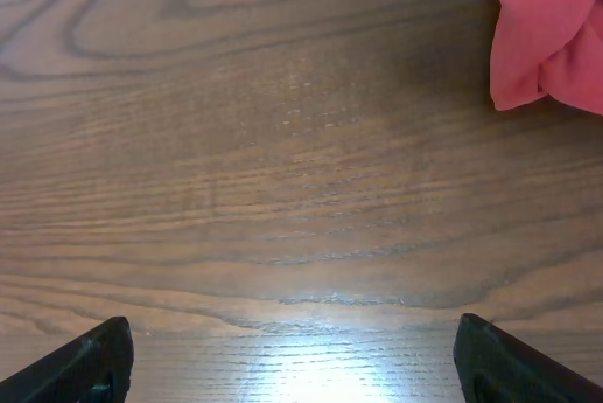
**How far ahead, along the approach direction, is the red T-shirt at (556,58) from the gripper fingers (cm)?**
13.3 centimeters

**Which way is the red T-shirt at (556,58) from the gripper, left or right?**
right

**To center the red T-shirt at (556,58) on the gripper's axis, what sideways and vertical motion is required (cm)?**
right by 13.4 centimeters; up by 6.1 centimeters

